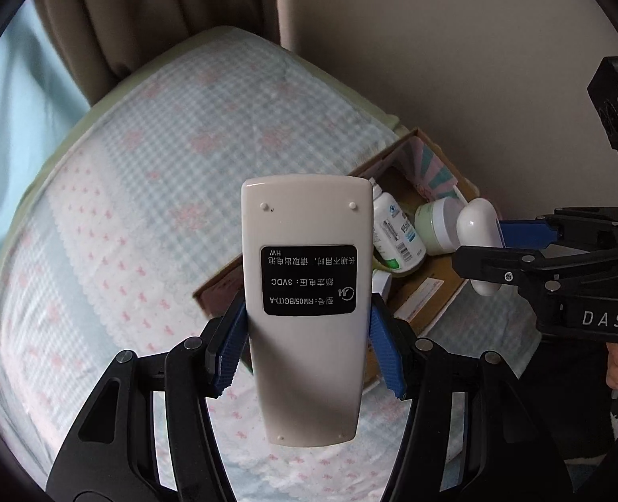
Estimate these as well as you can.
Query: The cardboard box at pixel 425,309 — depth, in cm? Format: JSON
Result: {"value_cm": 23.8}
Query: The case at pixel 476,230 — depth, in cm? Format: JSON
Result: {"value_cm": 11.1}
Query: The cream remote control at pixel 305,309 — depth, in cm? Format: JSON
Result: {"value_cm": 10.1}
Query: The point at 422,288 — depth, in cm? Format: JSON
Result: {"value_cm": 27.0}
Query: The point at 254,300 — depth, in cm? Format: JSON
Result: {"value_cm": 10.1}
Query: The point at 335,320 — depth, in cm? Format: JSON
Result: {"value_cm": 10.2}
